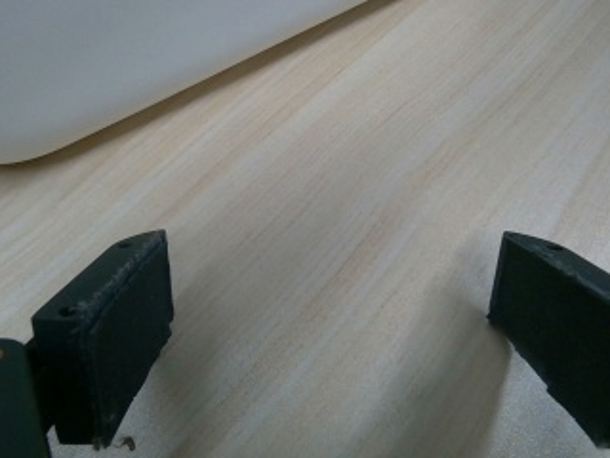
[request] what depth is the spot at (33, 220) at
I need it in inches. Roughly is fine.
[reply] 5 inches
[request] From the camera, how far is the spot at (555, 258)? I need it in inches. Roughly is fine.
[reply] 3 inches
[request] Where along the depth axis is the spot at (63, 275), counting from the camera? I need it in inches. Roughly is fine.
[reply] 5 inches
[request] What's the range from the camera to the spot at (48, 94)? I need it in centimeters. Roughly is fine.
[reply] 11 centimeters
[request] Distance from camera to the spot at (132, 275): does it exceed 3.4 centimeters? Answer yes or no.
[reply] yes
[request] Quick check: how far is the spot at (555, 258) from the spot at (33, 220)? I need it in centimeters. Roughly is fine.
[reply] 14 centimeters
